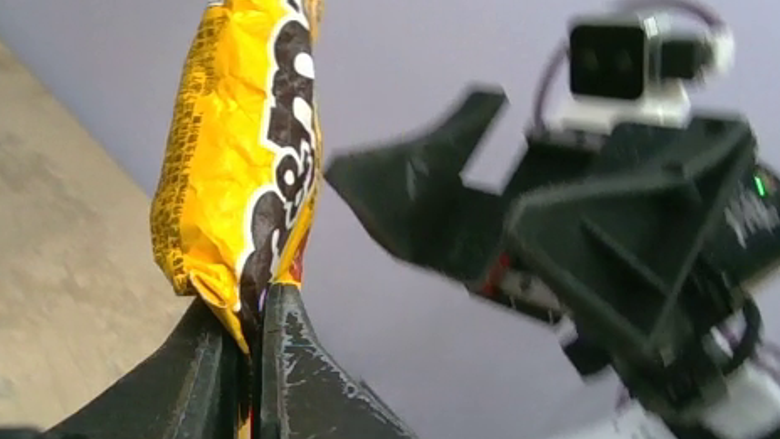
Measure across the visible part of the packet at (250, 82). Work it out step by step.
Physical size ≈ 2.6 cm
Endpoints: (184, 70), (313, 94)
Size in pixels = √((313 - 184)² + (94 - 70)²) = 131 px
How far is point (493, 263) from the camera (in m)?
0.326
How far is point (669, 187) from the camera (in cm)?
26.6
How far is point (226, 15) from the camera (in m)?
0.143
